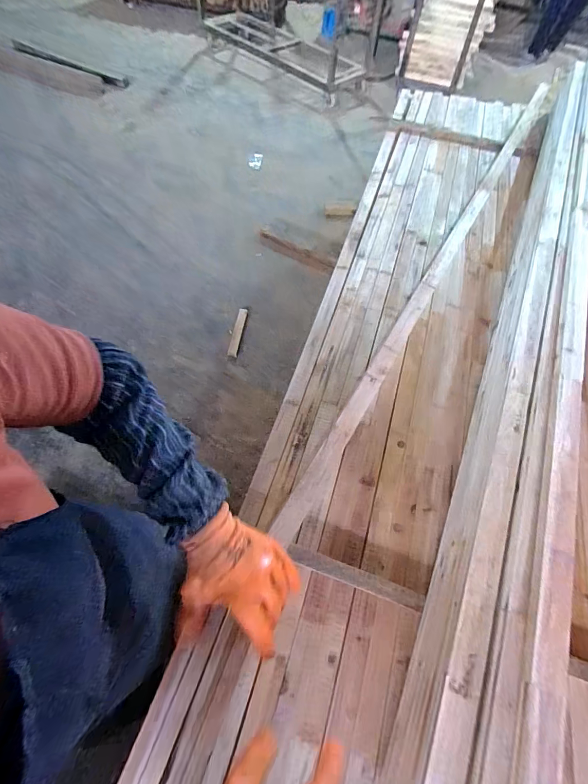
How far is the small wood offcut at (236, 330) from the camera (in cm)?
165.0
